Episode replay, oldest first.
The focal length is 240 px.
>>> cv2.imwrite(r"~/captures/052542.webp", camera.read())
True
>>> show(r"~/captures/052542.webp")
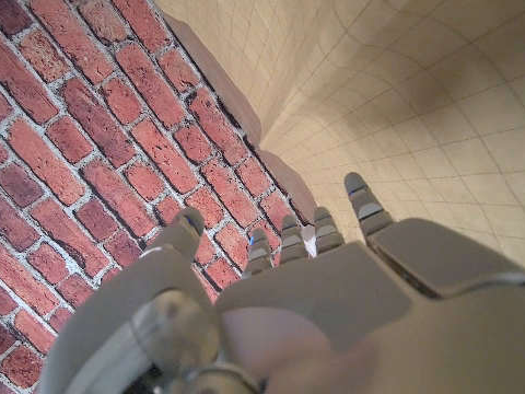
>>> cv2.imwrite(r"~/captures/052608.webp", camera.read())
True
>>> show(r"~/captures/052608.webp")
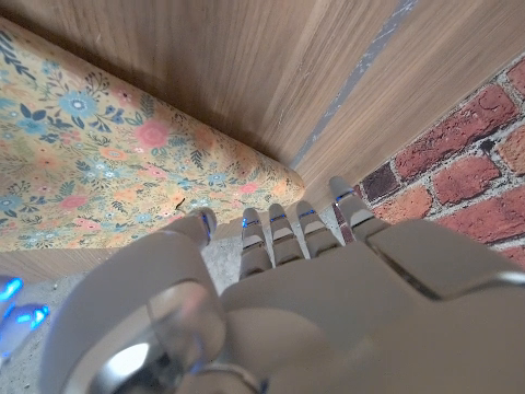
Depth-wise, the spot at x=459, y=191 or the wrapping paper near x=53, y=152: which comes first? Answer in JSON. {"answer": "wrapping paper near x=53, y=152"}
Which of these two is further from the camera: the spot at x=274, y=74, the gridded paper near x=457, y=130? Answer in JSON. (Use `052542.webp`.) {"answer": "spot at x=274, y=74"}
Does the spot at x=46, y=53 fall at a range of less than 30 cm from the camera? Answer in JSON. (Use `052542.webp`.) {"answer": false}
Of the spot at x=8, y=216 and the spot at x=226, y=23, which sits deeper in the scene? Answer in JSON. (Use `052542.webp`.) {"answer": "spot at x=8, y=216"}
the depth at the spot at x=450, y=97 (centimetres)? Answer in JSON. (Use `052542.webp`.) {"answer_cm": 14.5}
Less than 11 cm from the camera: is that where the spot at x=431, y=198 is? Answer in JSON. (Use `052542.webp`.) {"answer": false}
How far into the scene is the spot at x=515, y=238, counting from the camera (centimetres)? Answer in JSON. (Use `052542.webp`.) {"answer_cm": 17.2}
